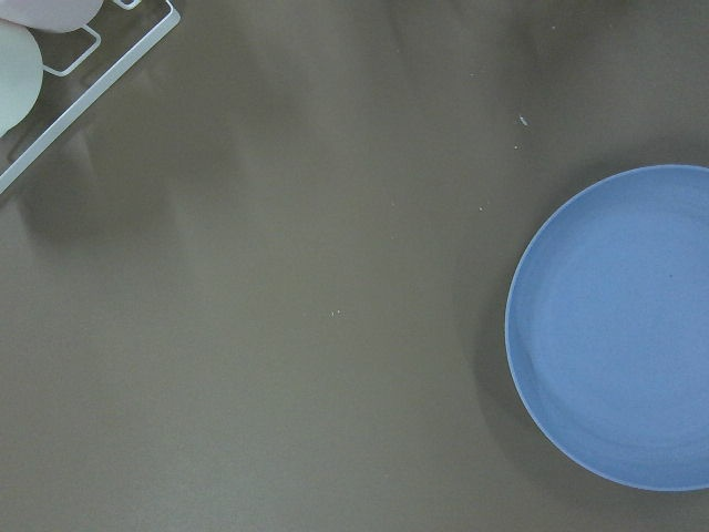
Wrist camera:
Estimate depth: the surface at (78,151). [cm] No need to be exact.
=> 41 cm
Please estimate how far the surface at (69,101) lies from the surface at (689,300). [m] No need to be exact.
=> 0.49 m
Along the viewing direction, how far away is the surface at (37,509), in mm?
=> 412 mm
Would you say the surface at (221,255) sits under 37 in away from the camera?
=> Yes
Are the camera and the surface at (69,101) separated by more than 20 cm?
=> Yes
